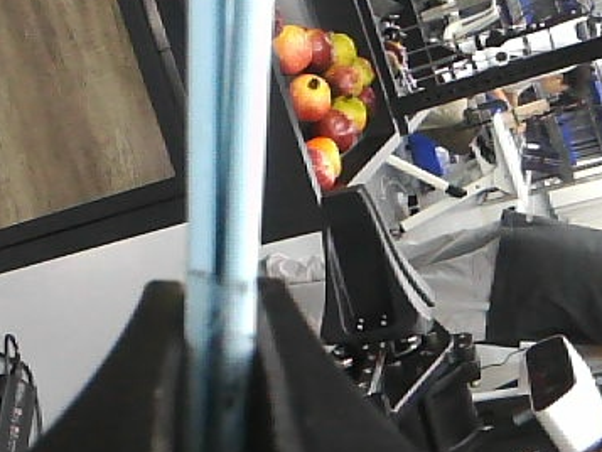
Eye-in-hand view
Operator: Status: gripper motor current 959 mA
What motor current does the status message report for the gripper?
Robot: The reported gripper motor current is 959 mA.
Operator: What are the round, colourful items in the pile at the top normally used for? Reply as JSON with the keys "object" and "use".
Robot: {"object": "fruit", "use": "eating"}
Operator: Which is closer: point (102, 269), the point at (215, 12)?
Robot: the point at (215, 12)
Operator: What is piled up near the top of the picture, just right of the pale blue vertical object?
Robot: It is a pile of red, orange and yellow-green fruit.
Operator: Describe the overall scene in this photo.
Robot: A pale blue, elongated object runs vertically through the foreground, with blurry dark shapes around its lower end. Behind it are a wood-grain panel with a black border, a pile of colourful fruit and a black robotic-looking mechanism. The background on the right is a cluttered indoor space with racks and assorted equipment.
